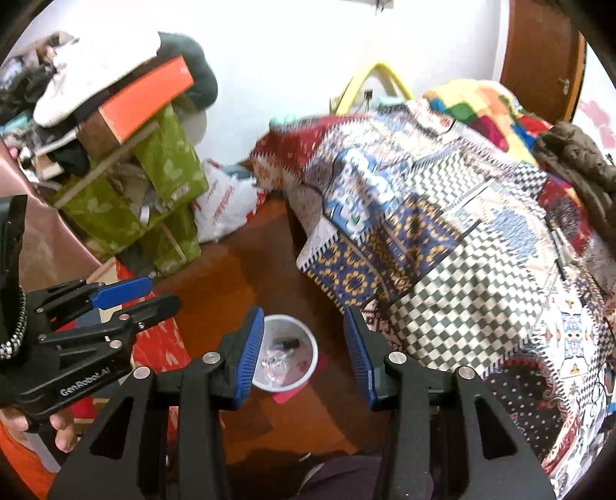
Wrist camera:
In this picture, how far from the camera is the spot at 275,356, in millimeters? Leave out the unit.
656
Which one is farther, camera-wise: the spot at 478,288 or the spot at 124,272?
spot at 124,272
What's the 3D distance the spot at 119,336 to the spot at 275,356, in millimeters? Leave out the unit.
615
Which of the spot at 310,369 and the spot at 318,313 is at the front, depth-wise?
spot at 310,369
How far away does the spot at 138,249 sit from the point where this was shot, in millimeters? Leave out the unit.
717
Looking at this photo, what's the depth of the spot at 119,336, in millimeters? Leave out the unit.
98
